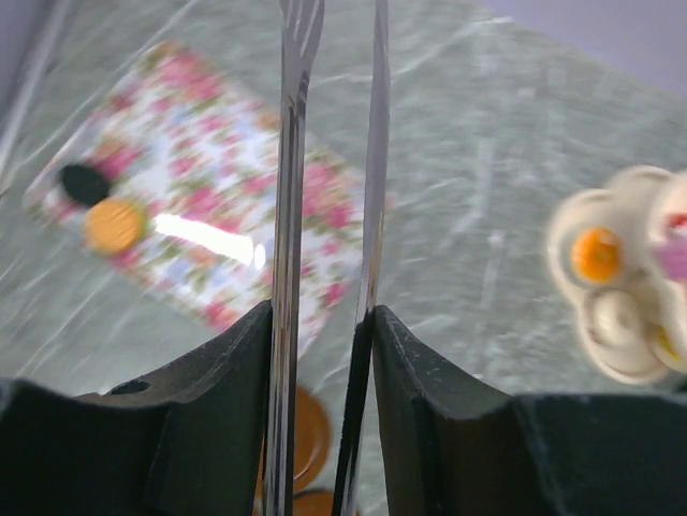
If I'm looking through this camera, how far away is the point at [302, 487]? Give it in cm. 41.5 cm
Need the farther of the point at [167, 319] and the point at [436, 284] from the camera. The point at [436, 284]
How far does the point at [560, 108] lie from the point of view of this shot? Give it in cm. 54.0 cm
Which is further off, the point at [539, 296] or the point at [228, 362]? The point at [539, 296]
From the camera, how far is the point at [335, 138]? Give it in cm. 46.5 cm
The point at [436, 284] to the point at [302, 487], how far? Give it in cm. 25.4 cm
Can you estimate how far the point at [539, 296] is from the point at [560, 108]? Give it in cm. 24.7 cm
